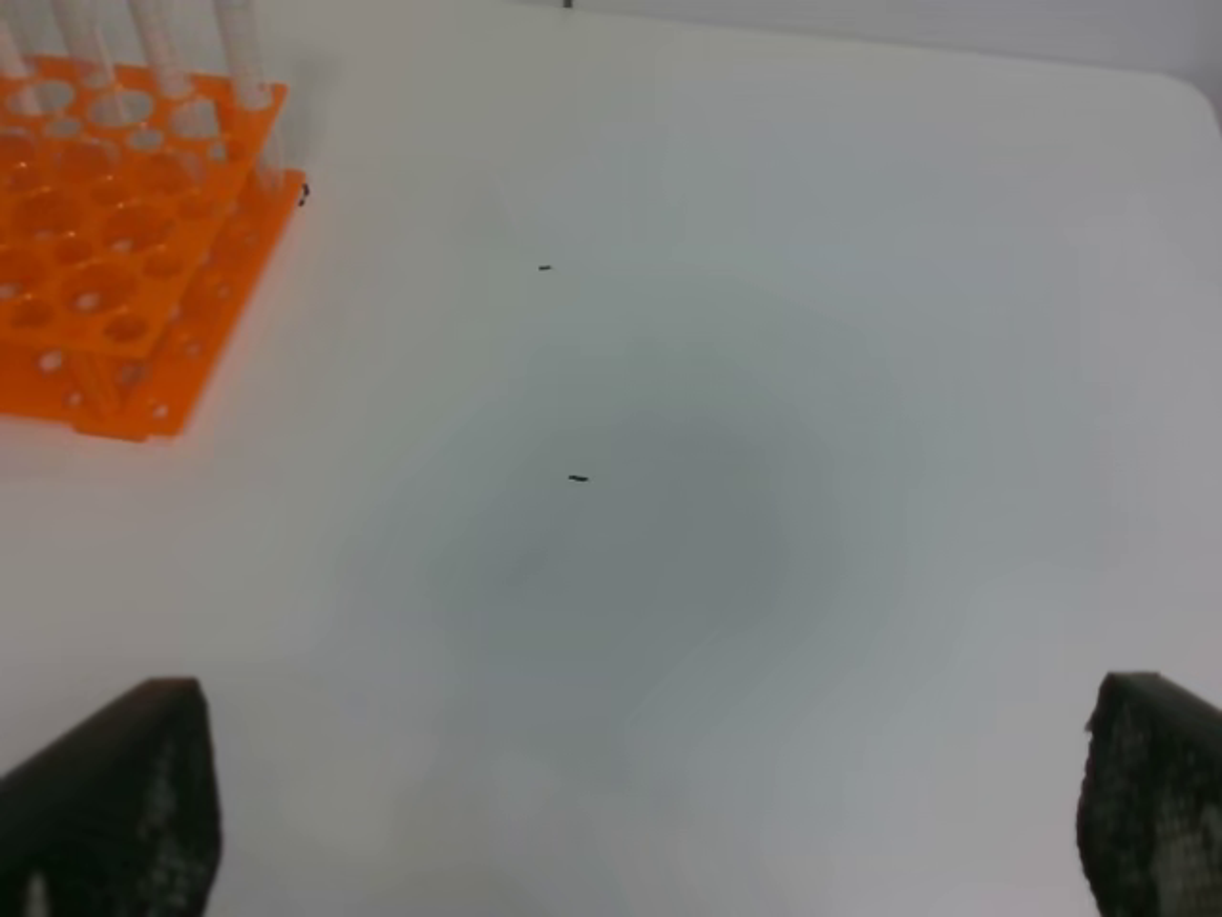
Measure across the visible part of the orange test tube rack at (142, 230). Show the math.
Actual size: about 15.4 cm
Opposite edges: (151, 75), (151, 434)
Apparent size = 434 - 75 = 359 px
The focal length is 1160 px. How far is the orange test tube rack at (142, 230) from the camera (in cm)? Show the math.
Distance from the camera = focal length * actual size / apparent size = 1160 * 15.4 / 359 = 49.8 cm
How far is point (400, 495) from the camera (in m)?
0.468
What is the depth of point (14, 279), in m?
0.463
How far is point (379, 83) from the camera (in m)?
0.653
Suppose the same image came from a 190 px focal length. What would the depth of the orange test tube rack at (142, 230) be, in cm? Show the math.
Distance from the camera = focal length * actual size / apparent size = 190 * 15.4 / 359 = 8.2 cm
